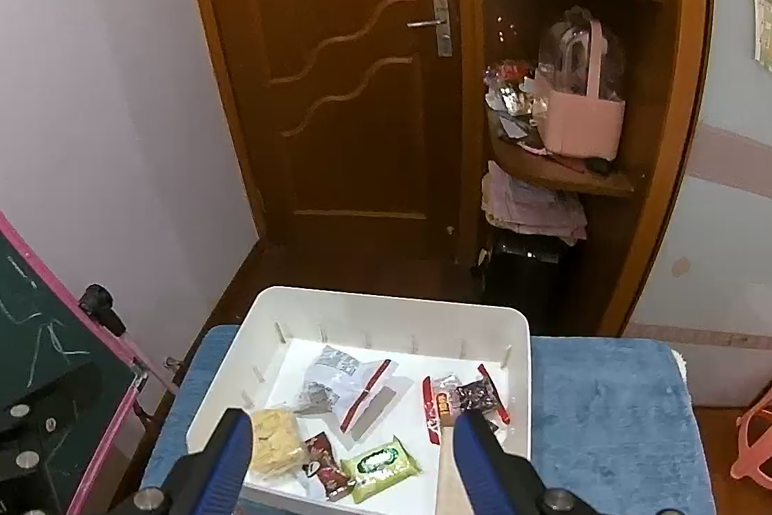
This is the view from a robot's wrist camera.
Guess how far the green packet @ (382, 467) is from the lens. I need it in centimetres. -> 40
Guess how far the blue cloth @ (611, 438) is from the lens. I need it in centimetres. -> 39
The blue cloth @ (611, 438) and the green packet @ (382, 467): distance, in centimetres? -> 26
